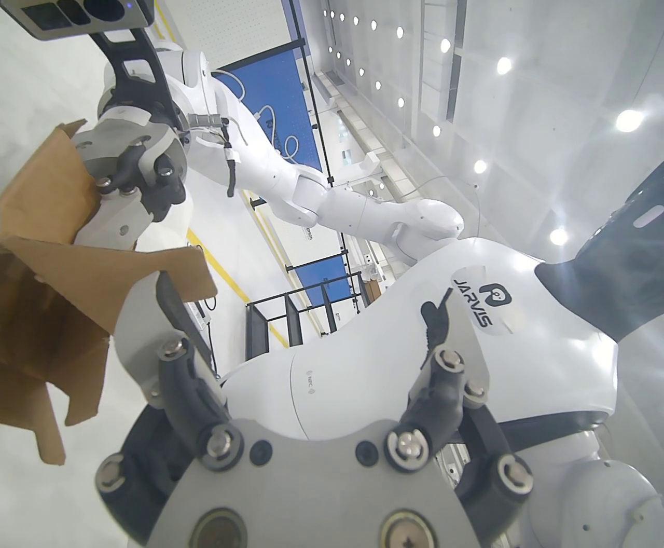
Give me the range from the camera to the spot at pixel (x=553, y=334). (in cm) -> 26.5
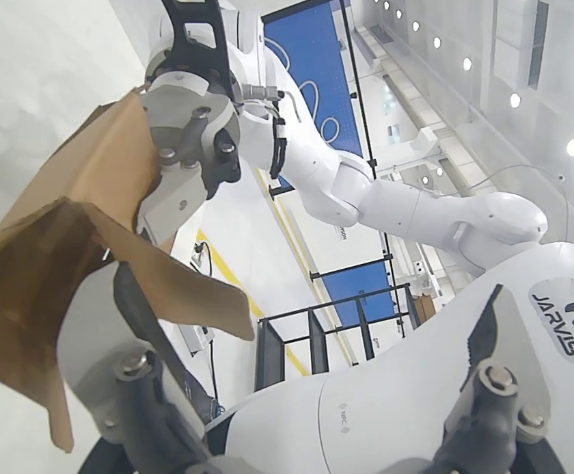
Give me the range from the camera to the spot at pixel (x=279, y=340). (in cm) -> 244.3
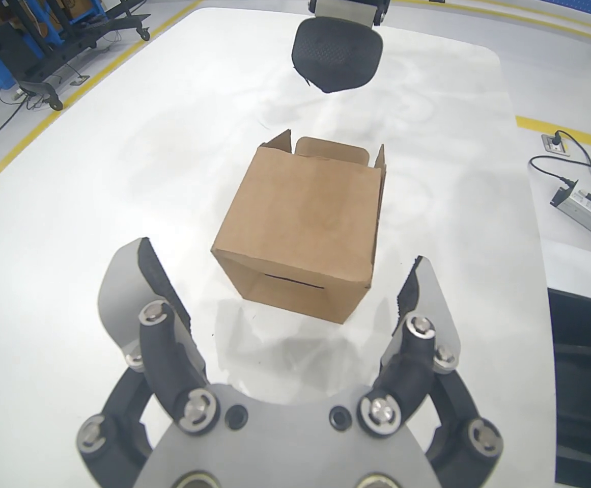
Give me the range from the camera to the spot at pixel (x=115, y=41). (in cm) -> 195.2
